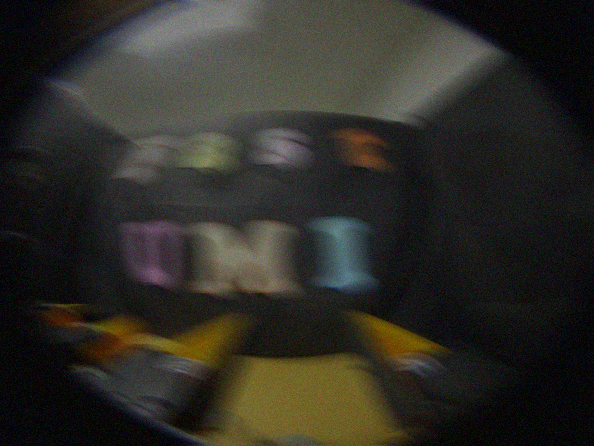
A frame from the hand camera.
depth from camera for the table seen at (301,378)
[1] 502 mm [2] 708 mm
[1]

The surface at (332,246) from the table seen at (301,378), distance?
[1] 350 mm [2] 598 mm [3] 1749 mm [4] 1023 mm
[2]

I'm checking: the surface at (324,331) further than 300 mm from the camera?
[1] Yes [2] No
[1]

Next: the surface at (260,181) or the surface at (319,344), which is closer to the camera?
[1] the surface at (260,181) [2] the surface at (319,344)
[2]

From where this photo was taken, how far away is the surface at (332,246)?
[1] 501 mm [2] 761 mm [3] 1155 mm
[2]

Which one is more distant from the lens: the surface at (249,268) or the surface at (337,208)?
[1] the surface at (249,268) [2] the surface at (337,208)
[2]

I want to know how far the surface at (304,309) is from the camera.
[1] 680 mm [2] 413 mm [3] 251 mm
[1]

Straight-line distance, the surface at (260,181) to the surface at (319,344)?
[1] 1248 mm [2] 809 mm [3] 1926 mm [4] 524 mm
[2]

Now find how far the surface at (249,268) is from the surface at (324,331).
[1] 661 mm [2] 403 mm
[2]

